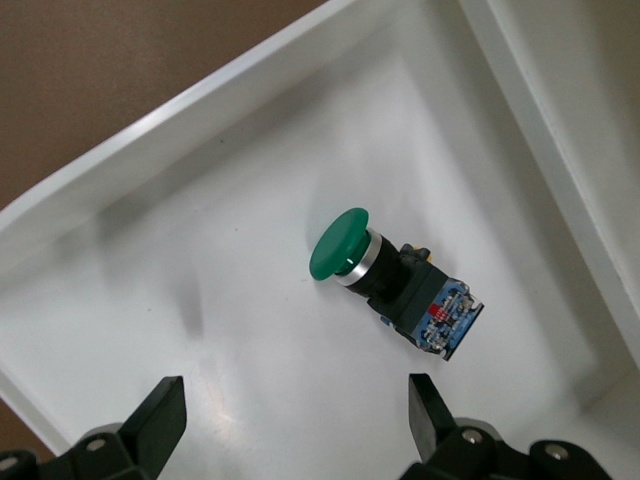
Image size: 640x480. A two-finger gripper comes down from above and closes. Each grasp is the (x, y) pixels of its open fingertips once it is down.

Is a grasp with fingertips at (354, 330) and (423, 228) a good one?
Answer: Yes

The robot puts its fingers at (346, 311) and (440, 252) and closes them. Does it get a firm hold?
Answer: Yes

